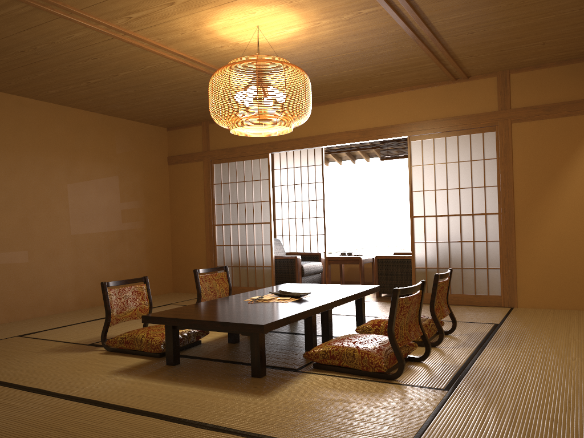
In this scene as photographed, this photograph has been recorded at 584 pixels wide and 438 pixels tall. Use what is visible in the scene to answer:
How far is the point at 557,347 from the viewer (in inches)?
143

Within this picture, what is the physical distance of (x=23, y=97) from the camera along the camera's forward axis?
5704 millimetres

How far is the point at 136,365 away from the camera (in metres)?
3.51

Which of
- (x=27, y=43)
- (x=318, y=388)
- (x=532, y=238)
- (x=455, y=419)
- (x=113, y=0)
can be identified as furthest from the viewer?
(x=532, y=238)

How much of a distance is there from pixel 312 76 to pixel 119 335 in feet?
10.5

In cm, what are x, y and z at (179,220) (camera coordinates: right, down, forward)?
(-169, -13, 760)

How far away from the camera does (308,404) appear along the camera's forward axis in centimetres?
264

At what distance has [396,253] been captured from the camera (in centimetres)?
708

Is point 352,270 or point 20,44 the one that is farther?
point 352,270

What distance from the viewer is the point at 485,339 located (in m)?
3.95

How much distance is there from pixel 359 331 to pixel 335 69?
8.73 ft

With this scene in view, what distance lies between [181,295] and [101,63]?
366cm

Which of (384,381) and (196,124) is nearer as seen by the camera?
(384,381)

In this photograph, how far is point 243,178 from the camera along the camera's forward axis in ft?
35.7

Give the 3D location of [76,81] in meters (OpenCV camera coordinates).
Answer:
(-2.21, -1.52, 5.18)

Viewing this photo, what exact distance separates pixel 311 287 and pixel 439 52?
249cm

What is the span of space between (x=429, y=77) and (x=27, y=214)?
4.72 metres

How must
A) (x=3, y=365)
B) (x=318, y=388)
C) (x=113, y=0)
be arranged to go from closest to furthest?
1. (x=318, y=388)
2. (x=113, y=0)
3. (x=3, y=365)

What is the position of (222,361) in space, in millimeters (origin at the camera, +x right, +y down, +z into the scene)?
(-492, 931, 3563)

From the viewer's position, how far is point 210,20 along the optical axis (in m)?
3.80

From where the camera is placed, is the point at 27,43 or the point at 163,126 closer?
the point at 27,43

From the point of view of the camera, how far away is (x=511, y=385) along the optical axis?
2822 millimetres

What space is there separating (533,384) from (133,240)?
5.57m
